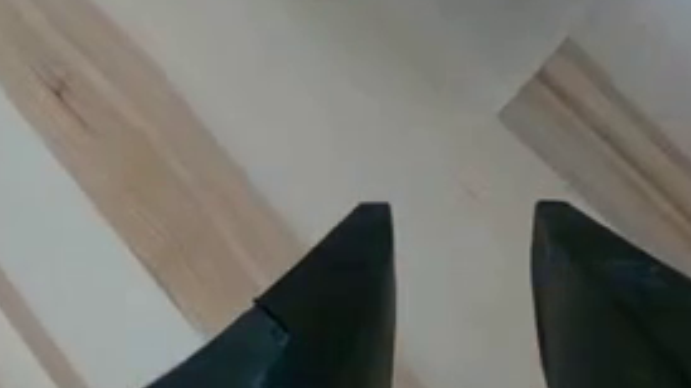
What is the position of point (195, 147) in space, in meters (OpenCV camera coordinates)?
(-0.037, -0.012, 0.205)

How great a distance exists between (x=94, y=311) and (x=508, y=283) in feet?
0.363

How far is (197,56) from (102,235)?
5.4 centimetres

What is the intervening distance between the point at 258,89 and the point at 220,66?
1.2 centimetres

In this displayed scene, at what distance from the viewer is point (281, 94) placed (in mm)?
194

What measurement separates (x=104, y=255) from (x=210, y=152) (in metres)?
0.042

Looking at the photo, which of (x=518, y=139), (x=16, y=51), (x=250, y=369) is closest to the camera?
(x=250, y=369)

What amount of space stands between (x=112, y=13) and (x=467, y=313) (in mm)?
119

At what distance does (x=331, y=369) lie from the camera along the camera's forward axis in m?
0.067

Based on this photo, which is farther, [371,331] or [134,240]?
[134,240]

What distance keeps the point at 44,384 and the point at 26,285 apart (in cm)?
2.7

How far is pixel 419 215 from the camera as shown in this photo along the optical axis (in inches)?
7.17

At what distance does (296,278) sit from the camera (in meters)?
0.084

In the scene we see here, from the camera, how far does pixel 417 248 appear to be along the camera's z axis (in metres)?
0.183

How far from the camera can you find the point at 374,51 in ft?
0.603

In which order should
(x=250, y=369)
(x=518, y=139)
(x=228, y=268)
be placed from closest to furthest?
(x=250, y=369) < (x=518, y=139) < (x=228, y=268)

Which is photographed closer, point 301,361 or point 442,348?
point 301,361

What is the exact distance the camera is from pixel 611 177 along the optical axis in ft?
0.540

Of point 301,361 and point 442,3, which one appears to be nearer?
point 301,361

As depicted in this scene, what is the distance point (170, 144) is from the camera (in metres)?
0.208

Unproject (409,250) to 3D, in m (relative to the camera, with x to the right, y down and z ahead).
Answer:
(0.014, 0.012, 0.184)

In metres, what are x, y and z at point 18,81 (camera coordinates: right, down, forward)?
(-0.090, -0.031, 0.228)

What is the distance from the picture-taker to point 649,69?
160mm
